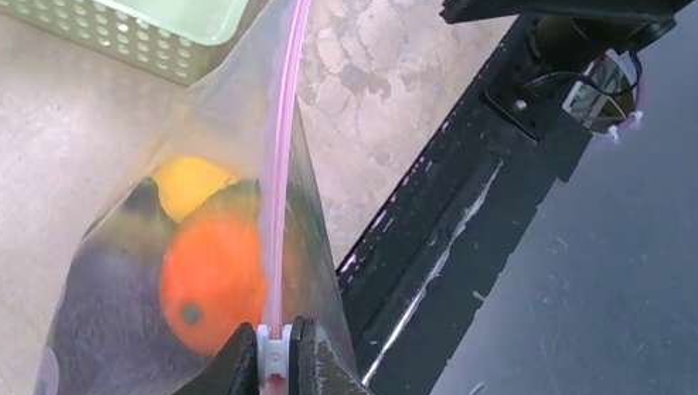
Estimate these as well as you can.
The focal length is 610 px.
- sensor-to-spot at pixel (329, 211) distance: 0.49m
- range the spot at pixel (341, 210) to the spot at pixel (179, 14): 0.21m
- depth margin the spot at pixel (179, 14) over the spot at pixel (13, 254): 0.09m
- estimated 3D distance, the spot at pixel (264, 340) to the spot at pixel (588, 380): 0.46m
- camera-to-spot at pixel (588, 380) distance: 0.51m
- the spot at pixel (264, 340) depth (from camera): 0.12m
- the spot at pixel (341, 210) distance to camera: 0.49m
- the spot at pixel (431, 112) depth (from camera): 0.55m
